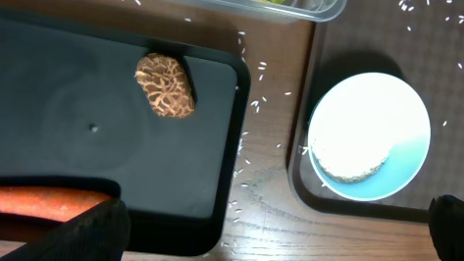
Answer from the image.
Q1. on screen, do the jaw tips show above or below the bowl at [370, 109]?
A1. below

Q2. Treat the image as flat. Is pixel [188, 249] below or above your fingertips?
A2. below

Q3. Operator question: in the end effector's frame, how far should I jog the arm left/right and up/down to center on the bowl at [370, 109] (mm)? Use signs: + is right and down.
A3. [91, 78]

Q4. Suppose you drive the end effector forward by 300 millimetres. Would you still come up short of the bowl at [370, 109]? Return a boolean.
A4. false

